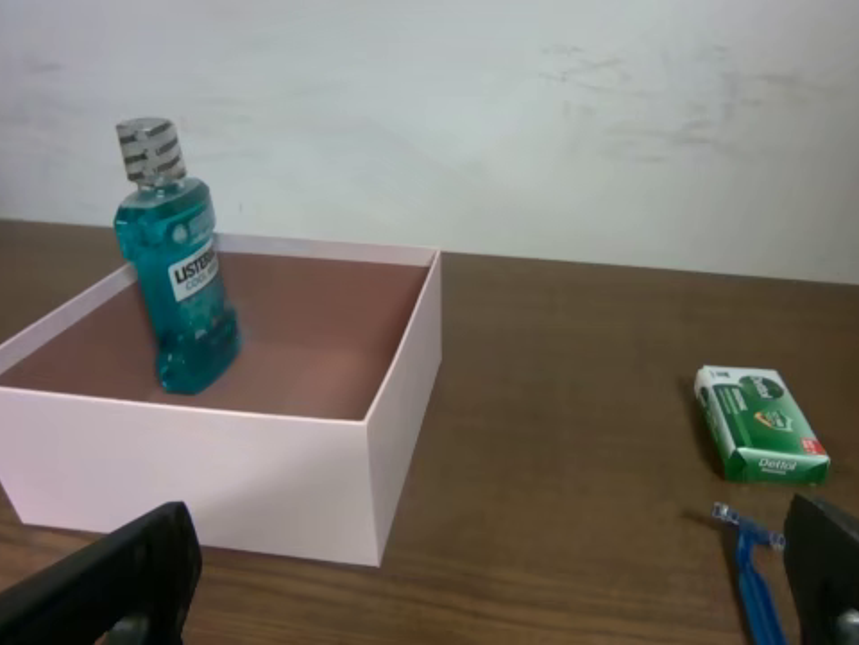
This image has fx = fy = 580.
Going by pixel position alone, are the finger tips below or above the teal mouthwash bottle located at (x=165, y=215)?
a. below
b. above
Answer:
a. below
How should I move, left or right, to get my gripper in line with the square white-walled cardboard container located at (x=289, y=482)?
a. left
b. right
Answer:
a. left
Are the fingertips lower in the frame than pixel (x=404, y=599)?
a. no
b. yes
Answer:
a. no
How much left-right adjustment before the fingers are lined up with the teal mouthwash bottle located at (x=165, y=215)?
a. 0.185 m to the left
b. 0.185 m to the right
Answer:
a. 0.185 m to the left
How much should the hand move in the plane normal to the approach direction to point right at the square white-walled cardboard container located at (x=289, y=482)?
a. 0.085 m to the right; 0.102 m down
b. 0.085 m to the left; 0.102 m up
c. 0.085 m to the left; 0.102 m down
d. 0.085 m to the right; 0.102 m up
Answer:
c. 0.085 m to the left; 0.102 m down
